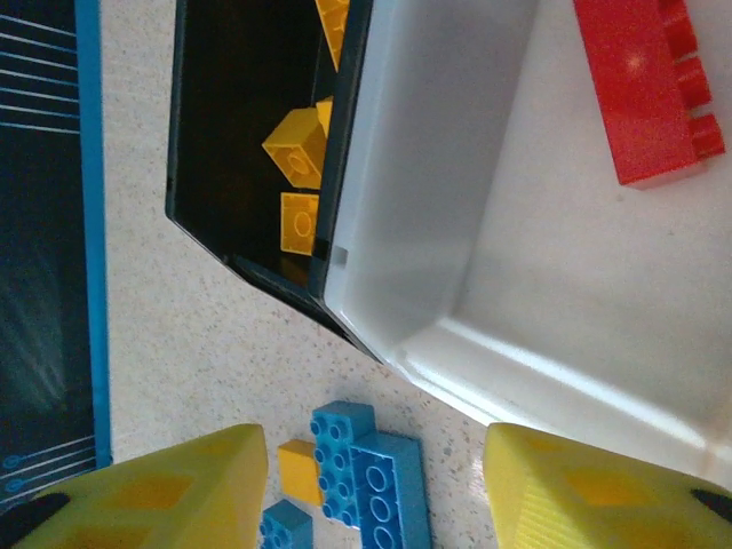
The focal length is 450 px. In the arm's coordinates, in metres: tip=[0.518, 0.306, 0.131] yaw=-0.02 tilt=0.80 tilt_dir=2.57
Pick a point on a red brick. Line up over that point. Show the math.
Red brick: at (646, 92)
Going straight down, the gripper lands at: (558, 349)
Gap right in the picture ≈ 0.030 m
Gap up in the picture ≈ 0.088 m
Picture right, in the arm's axes = (cos(yaw), sin(yaw)) = (cos(-0.02), sin(-0.02)) = (1.000, -0.020)
Picture up, in the arm's axes = (-sin(yaw), cos(yaw)) = (0.020, 1.000)
Move = gap right × picture right + gap up × picture up = 0.030 × (1.000, -0.020) + 0.088 × (0.020, 1.000) = (0.032, 0.087) m
Target = tip + move = (0.518, 0.306) + (0.032, 0.087) = (0.550, 0.393) m
Length of the move = √(0.032² + 0.087²) = 0.093 m
Lined up before moving (within 0.02 m)? 0.093 ≥ 0.02, so no
